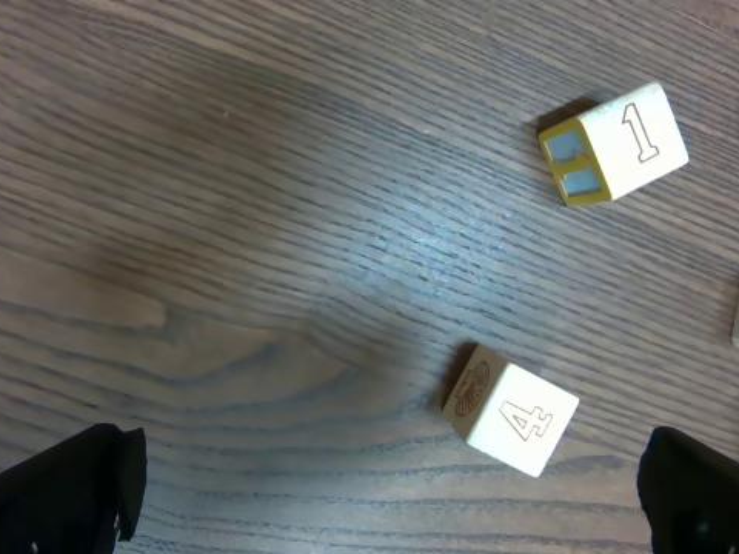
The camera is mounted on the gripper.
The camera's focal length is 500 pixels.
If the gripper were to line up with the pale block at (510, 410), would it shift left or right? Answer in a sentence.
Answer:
Horizontally, the pale block at (510, 410) is offset from the gripper to the right.
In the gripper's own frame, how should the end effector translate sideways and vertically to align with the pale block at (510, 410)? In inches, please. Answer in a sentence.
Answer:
The in-plane displacement from the gripper axis to the pale block at (510, 410) amounts to 1.8 inches right and 1.5 inches down.
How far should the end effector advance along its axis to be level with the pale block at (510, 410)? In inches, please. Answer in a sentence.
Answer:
The approach-axis offset between the TCP and the pale block at (510, 410) is 2.2 inches.
